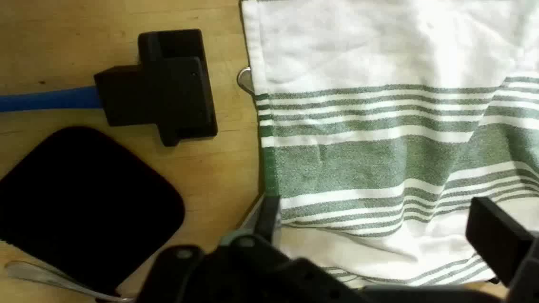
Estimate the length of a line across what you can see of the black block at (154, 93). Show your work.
True span ~ 9.4 cm
Edges: (143, 32), (163, 144)
Apparent span = sqrt((163 - 143)**2 + (144 - 32)**2) = 114 px
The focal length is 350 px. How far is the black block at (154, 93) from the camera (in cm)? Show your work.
Depth = focal length * true span / apparent span = 350 * 9.4 / 114 = 28.9 cm
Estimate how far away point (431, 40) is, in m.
0.351
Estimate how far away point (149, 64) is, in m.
0.284
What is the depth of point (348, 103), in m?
0.367
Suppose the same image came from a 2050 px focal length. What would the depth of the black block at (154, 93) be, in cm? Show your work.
Depth = focal length * true span / apparent span = 2050 * 9.4 / 114 = 169.0 cm
